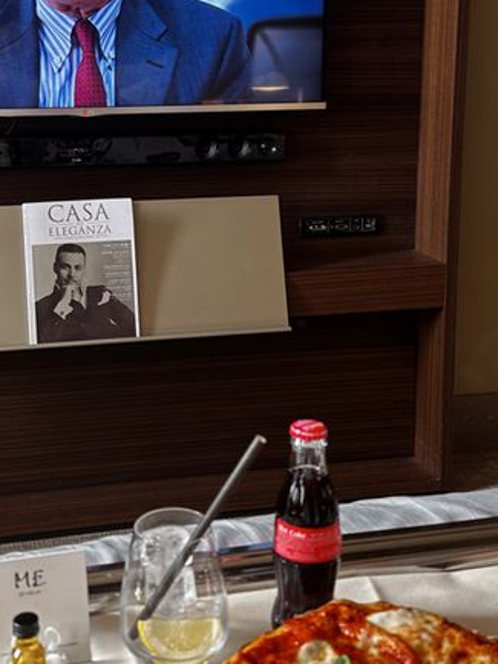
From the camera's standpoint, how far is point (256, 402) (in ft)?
8.91

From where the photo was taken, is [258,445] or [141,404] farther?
[141,404]

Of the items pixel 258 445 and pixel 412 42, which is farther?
pixel 412 42

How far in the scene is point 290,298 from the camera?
2.49 m

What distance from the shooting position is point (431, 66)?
2.57m

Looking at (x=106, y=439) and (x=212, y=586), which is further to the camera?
(x=106, y=439)

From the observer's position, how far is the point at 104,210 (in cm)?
231

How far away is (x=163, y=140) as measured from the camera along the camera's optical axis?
240 cm

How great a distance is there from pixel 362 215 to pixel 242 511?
79cm

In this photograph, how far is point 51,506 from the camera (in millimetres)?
2506

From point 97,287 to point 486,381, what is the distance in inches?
50.5

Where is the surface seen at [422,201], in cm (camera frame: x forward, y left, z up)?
(268, -44, 33)

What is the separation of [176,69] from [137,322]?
0.58m

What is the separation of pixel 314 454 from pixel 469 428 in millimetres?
2118

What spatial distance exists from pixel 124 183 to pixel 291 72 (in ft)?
1.55

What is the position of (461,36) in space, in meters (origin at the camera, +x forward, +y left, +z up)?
(2.47, -0.50, 0.70)

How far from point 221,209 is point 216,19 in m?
0.44

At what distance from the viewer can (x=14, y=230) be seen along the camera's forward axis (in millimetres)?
2280

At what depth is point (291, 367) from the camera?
2.72 metres

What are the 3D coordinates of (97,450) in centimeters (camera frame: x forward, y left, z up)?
(264, 38, -29)

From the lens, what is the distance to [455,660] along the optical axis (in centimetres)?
95
